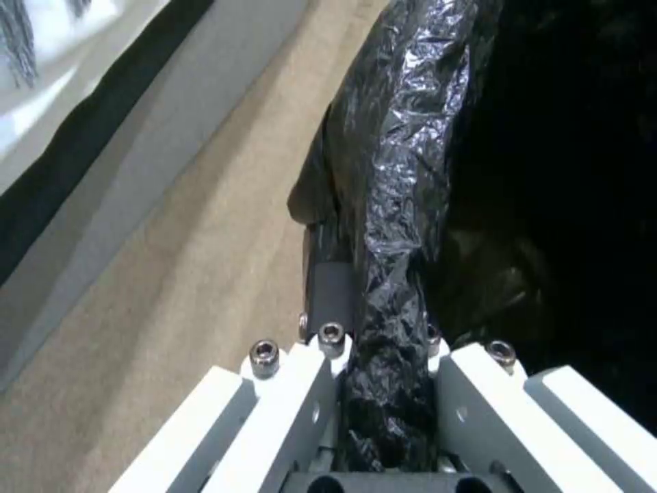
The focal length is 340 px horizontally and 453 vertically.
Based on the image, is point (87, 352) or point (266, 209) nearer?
point (87, 352)

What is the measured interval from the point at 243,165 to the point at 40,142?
0.376m

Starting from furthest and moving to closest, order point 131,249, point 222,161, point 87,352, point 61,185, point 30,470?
1. point 222,161
2. point 131,249
3. point 87,352
4. point 30,470
5. point 61,185

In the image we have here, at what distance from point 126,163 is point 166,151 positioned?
0.256 feet

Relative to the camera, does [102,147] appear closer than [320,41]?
Yes

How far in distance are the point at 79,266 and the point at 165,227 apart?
0.132m

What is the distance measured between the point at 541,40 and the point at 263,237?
47.8 centimetres

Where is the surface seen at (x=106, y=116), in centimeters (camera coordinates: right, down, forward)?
(-26.4, -11.7, 39.1)

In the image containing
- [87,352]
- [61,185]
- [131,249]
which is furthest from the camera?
[131,249]

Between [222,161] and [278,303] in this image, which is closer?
[278,303]

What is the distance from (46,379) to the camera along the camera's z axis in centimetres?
47.1

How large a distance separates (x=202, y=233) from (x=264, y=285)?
0.451 ft

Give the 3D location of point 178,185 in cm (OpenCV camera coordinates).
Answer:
(-28.4, -8.9, 62.2)

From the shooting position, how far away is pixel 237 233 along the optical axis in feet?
1.919

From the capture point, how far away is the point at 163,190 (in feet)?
1.986

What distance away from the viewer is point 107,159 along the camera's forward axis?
476 mm

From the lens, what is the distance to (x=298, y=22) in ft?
2.799

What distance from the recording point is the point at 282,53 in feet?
2.636

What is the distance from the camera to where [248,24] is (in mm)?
661

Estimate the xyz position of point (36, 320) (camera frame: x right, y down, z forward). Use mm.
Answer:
(-413, 74, 465)

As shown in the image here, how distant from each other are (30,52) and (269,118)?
48.0cm

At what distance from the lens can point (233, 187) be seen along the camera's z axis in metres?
0.627

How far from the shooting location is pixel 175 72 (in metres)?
0.527
